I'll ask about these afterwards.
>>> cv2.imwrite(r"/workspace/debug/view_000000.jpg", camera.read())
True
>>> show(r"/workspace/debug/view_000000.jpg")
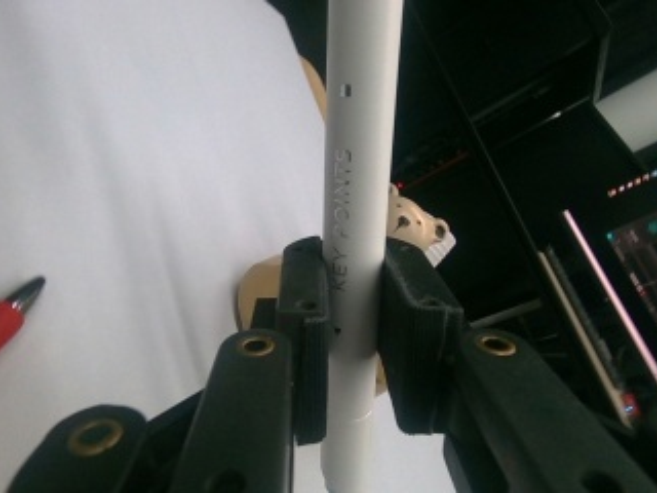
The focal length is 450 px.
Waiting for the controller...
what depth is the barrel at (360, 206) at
9 cm

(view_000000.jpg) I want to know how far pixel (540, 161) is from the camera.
183 cm

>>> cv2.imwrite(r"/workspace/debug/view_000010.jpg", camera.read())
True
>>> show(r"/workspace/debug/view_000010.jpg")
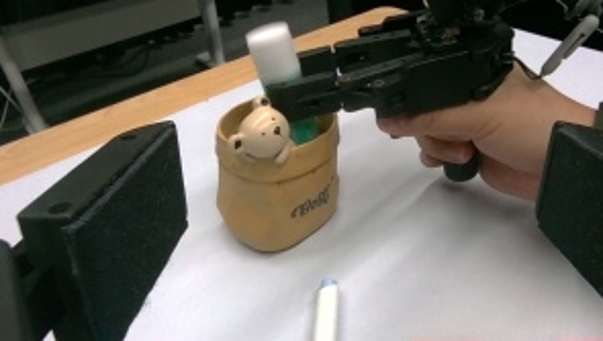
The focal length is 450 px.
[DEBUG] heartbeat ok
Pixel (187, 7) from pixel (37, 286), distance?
197 cm

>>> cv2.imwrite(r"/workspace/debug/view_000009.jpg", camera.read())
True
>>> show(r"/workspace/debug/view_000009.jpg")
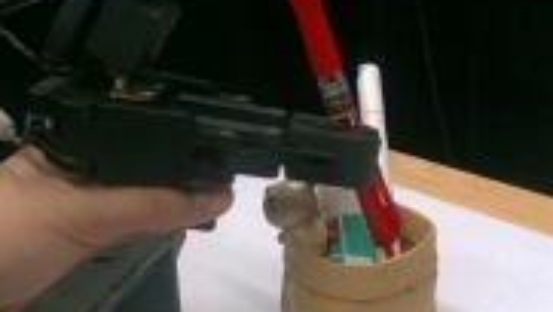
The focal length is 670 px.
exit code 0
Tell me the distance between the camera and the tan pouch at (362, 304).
30 cm

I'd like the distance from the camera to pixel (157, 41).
28 cm

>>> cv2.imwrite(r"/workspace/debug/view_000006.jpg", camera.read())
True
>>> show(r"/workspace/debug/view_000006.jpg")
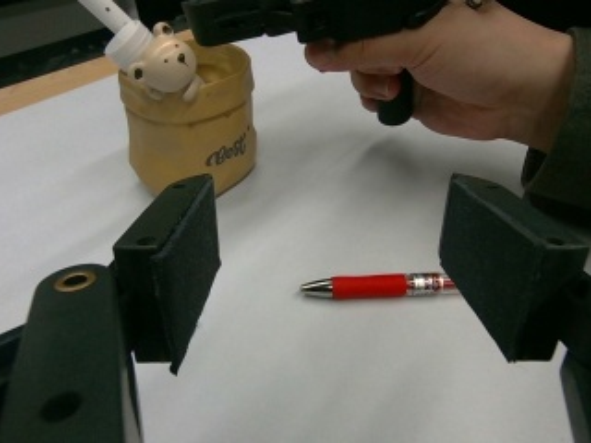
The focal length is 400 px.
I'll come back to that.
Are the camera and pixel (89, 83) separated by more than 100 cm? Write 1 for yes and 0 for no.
0

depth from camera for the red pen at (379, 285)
21 cm

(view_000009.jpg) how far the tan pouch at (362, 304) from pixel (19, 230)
14 cm

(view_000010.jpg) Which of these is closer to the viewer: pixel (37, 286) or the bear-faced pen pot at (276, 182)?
pixel (37, 286)

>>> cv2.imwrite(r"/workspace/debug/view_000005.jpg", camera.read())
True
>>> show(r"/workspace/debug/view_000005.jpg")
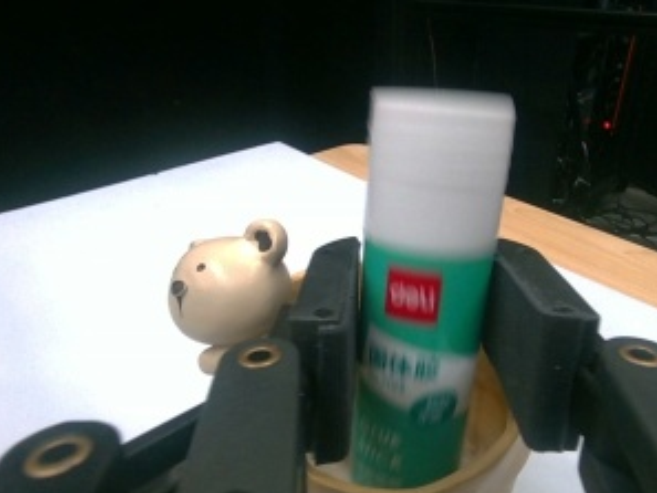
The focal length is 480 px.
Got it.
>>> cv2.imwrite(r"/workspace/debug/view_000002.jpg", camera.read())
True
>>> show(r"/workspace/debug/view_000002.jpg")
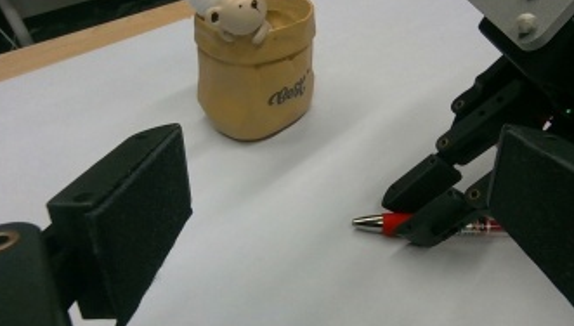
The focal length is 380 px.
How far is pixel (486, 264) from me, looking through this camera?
19 cm

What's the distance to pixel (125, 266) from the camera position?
8 cm

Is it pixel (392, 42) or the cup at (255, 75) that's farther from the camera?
pixel (392, 42)

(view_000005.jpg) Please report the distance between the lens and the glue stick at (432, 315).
8 cm

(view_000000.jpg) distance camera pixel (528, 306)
154 cm

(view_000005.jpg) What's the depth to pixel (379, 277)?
8 cm

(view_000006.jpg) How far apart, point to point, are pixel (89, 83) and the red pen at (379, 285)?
38 cm

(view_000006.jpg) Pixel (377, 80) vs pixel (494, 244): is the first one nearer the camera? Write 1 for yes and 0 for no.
0

